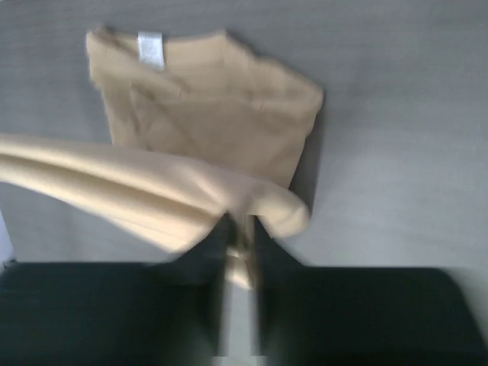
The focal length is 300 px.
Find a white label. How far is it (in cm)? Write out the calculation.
Position in the image: (149, 42)
Opposite edges: (149, 33), (152, 65)
Span in pixels = √((152 − 149)² + (65 − 33)²) = 32 px
Physical span ≈ 3.1 cm
Distance from the camera = focal length × physical span / span in pixels = 300 × 3.1 / 32 = 29.1 cm
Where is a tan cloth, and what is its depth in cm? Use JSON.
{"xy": [226, 107], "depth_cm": 27.7}
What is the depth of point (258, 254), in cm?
8.9
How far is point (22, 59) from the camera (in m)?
0.400
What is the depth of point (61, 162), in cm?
22.1
